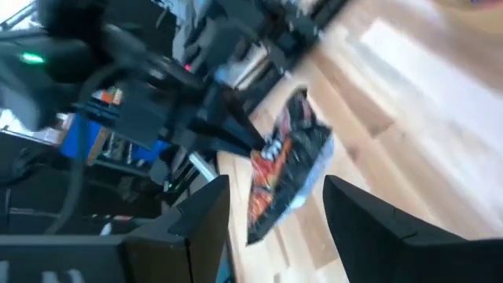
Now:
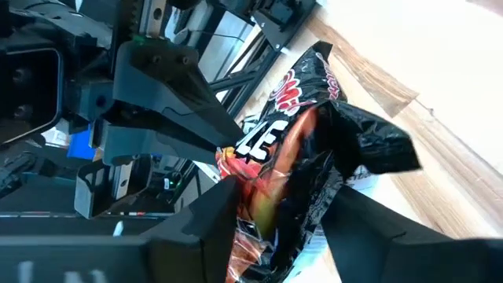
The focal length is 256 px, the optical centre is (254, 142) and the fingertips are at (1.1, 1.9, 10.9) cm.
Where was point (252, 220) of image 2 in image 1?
[268, 185]
